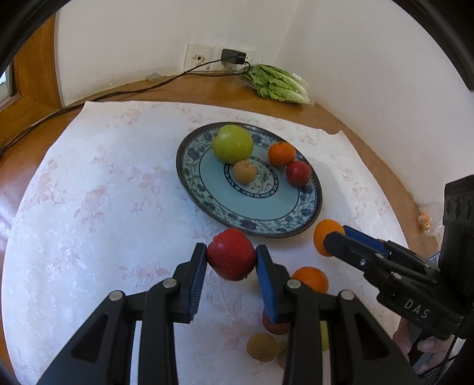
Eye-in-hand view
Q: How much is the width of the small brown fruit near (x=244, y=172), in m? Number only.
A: 0.026
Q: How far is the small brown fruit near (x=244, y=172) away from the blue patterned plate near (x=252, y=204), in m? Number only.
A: 0.034
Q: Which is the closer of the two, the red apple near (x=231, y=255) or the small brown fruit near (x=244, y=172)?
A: red apple
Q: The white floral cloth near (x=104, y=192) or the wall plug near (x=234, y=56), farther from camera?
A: wall plug
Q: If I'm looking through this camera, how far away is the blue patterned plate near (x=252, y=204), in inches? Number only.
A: 7.2
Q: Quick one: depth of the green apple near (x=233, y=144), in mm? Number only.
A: 180
